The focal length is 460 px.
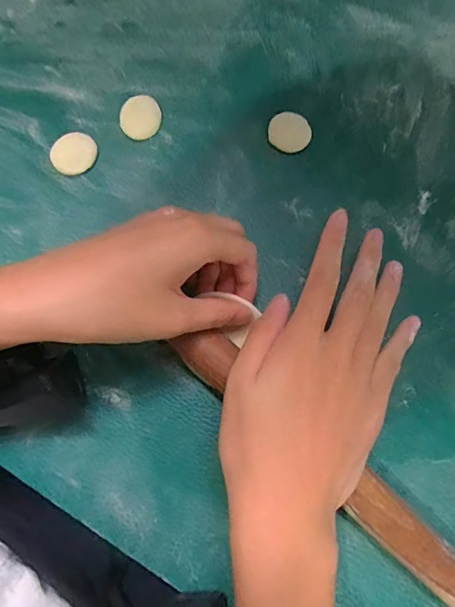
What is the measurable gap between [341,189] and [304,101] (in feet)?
0.224

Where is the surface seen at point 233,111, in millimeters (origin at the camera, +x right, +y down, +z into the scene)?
(4, -131, 313)

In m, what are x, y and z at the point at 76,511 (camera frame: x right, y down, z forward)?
(-0.089, 0.122, 0.268)

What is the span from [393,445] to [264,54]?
0.272m

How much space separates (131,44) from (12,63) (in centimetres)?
8.5

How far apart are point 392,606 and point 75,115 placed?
1.185 feet

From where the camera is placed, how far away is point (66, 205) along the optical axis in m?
0.304

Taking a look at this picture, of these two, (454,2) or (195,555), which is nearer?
(195,555)

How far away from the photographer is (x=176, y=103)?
0.316m

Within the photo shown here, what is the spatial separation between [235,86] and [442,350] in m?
0.223

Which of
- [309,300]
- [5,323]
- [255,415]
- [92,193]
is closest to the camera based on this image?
[5,323]

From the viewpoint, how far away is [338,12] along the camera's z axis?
12.86 inches

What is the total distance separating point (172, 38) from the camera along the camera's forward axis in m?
0.324

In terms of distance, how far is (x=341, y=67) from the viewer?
0.319 m

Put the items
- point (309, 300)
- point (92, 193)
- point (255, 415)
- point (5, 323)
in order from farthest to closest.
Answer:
point (92, 193) > point (309, 300) > point (255, 415) > point (5, 323)

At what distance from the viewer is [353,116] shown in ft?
1.031

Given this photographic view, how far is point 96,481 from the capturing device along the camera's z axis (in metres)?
0.273

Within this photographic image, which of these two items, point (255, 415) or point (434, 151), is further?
point (434, 151)

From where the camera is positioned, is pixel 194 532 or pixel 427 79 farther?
pixel 427 79

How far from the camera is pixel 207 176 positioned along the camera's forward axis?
306mm

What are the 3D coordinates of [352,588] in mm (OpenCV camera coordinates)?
(70, 161, 258)

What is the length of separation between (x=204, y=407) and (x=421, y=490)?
0.446 feet

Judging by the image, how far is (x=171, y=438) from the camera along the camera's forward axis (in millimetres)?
279
